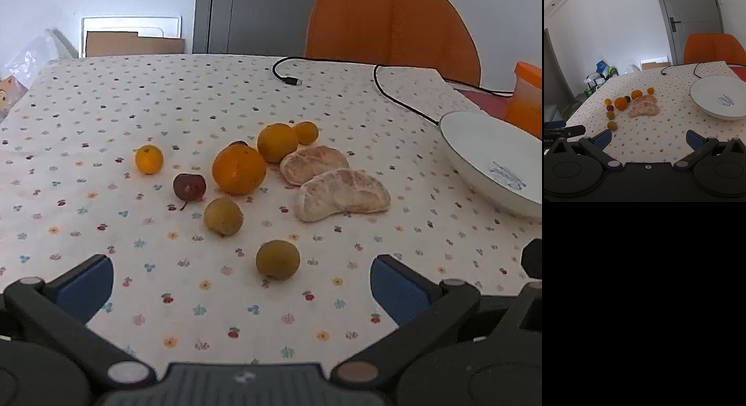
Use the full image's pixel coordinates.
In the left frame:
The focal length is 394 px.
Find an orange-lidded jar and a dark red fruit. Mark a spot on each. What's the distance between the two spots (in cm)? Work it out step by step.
Orange-lidded jar: pixel (535, 98), depth ≈ 50.7 cm
Dark red fruit: pixel (189, 186), depth ≈ 30.1 cm
Offset in the image plane ≈ 52.9 cm
Depth offset = 50.7 − 30.1 = 20.6 cm
Straight-line distance = √(offset in the image plane² + depth offset²) = √(52.9² + 20.6²) = 56.8 cm
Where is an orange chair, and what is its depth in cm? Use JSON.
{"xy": [391, 24], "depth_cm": 86.4}
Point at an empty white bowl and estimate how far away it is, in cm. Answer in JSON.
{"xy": [511, 176], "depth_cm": 39.6}
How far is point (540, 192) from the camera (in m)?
0.373
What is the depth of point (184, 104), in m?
0.455
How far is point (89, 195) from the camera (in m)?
0.302
